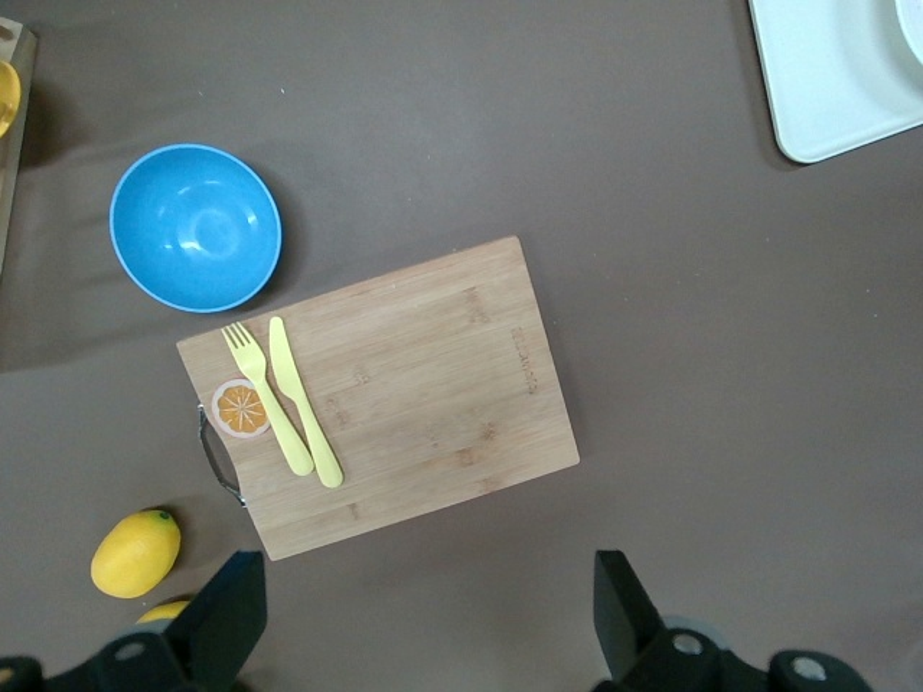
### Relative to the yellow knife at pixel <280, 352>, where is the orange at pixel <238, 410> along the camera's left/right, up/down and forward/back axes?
left by 1.6 inches, down by 2.1 inches and forward by 0.3 inches

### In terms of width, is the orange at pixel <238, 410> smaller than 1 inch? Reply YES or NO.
NO

